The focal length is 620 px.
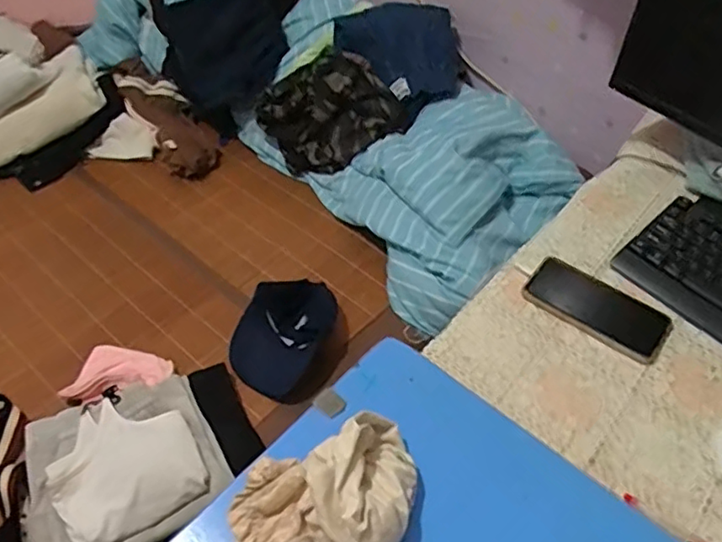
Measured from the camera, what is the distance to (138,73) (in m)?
1.543

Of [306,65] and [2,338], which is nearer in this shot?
[2,338]

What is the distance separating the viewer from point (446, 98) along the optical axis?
1352 millimetres

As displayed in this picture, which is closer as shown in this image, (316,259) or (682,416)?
(682,416)

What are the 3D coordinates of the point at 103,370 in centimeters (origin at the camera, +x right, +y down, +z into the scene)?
(-43.6, 16.9, 105.2)

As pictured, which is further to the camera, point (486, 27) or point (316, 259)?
point (486, 27)

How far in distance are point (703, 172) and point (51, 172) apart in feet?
4.298

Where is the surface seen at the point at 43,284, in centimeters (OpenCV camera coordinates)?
(-59.7, 2.5, 116.5)

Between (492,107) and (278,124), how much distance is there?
18.38 inches

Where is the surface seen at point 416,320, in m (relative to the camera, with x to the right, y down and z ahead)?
(0.102, 0.089, 1.126)

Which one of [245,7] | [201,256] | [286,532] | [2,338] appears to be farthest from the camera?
[245,7]

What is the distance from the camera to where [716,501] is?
60.5 cm

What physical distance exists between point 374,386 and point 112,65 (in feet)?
4.043

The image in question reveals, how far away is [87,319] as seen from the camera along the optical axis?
1129mm

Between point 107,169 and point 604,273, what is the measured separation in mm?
1107

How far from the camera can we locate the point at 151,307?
116.8 centimetres

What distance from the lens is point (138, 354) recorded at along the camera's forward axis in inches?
42.25

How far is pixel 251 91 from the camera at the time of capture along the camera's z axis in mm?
1487

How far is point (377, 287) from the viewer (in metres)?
1.192

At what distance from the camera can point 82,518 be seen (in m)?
0.802

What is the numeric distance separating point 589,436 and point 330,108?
0.901 meters

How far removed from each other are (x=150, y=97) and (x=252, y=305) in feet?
2.213

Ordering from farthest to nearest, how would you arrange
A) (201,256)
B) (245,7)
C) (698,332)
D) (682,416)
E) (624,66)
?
(245,7), (201,256), (624,66), (698,332), (682,416)
